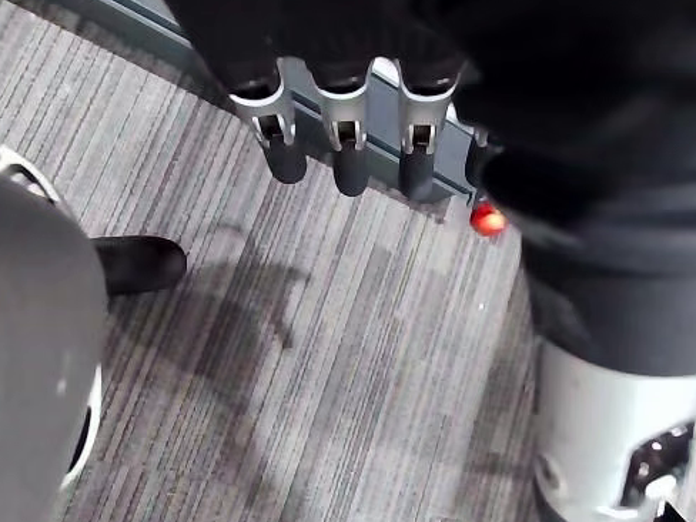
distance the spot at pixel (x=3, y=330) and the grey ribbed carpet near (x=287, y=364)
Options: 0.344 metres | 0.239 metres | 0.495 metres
0.495 metres
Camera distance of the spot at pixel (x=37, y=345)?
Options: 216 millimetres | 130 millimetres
130 millimetres
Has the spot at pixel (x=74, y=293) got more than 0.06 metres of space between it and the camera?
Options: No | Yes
Yes
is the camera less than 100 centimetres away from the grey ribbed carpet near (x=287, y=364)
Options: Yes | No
Yes
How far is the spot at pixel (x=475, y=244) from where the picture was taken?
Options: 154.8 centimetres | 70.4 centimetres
70.4 centimetres
